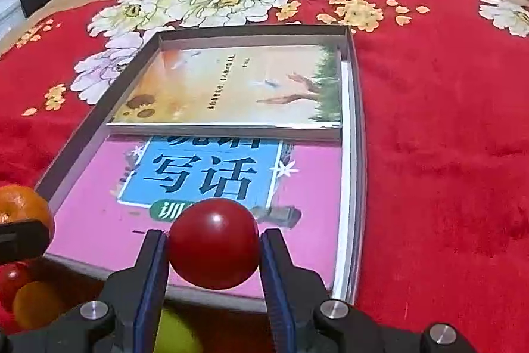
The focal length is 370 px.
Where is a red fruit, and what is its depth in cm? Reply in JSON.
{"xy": [214, 238], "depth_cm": 11.1}
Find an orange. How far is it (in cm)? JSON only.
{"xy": [12, 203], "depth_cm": 16.4}
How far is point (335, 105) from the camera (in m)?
0.285
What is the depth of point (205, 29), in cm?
40.4
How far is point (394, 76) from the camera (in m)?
0.310
